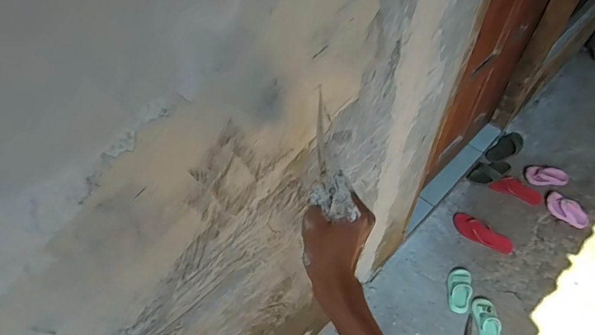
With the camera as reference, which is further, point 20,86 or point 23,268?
point 23,268

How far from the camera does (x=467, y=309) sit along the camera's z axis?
1451mm

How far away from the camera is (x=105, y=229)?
361 mm

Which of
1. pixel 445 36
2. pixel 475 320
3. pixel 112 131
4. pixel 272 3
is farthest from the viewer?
pixel 475 320

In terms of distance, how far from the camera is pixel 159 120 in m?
0.333

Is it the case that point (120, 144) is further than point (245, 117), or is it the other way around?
point (245, 117)

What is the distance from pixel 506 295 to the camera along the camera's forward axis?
1508mm

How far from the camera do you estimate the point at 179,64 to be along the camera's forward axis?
0.312m

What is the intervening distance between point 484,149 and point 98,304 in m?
1.840

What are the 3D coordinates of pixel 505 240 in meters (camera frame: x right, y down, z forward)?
(0.866, 0.303, 1.602)

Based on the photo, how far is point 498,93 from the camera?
69.09 inches

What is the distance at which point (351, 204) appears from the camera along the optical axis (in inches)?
14.58

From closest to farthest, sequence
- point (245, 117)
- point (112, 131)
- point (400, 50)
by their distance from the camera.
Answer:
point (112, 131) < point (245, 117) < point (400, 50)

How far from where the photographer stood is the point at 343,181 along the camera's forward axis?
388 millimetres

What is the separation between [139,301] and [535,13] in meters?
1.588

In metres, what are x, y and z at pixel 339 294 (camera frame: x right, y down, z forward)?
(0.041, 0.125, 0.377)

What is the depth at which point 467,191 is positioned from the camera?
68.13 inches

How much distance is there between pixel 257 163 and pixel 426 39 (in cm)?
35.7

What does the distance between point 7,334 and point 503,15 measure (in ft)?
4.582

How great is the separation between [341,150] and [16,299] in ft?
1.512

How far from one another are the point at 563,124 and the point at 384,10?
1948 mm

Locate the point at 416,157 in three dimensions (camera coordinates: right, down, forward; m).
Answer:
(0.308, -0.025, 0.990)

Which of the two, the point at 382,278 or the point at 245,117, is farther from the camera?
the point at 382,278
